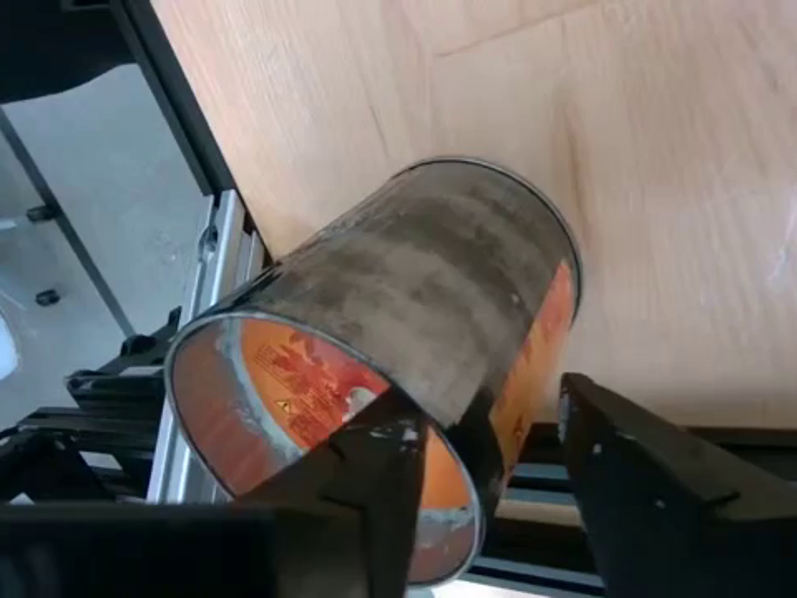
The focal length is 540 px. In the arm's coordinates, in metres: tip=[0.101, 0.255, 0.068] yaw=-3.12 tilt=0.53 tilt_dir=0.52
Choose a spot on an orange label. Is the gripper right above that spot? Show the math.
Orange label: pixel (532, 369)
Spot straight below the gripper: (491, 396)
Gap right in the picture ≈ 0.002 m
Gap up in the picture ≈ -0.010 m (as if seen from straight overhead; perspective puts the point's pixel above the landing spot)
Picture right, in the arm's axes = (cos(yaw), sin(yaw)) = (cos(-3.12), sin(-3.12)) = (-1.000, -0.022)
Picture up, in the arm's axes = (-sin(yaw), cos(yaw)) = (0.022, -1.000)
Move = gap right × picture right + gap up × picture up = 0.002 × (-1.000, -0.022) + (-0.010) × (0.022, -1.000) = (-0.002, 0.010) m
New position = tip + move = (0.101, 0.255) + (-0.002, 0.010) = (0.099, 0.265) m
Length of the move = √((-0.002)² + 0.010²) = 0.010 m
Lined up (within 0.02 m)? 0.010 < 0.02, so yes
